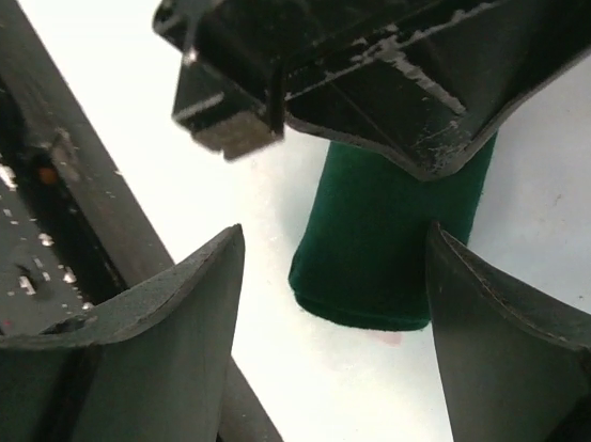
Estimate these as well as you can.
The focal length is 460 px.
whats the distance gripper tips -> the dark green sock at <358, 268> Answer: The separation between the fingertips and the dark green sock at <358, 268> measures 0.014m.
